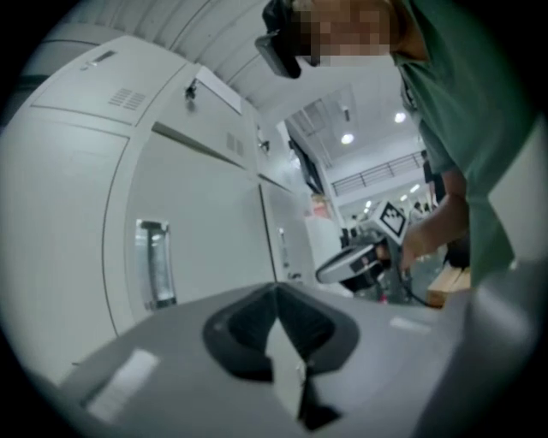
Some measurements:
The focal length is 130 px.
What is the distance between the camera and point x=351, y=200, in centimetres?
578.4

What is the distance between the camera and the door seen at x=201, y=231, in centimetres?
19.6

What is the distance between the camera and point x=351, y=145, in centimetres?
536.1

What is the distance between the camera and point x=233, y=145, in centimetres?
36.2

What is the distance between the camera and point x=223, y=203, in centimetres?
26.2

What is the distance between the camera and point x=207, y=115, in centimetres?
29.5

